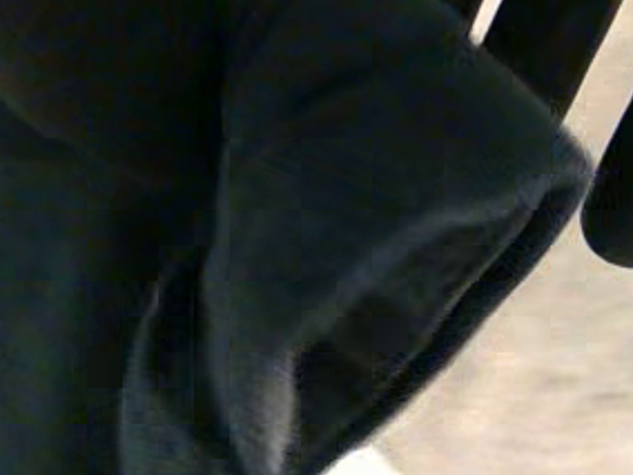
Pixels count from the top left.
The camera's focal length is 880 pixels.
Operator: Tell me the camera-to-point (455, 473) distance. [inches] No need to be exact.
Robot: 28
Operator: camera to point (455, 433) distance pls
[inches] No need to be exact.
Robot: 28
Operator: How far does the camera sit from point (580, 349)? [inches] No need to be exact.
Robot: 26
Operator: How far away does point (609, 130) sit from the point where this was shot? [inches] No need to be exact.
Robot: 26
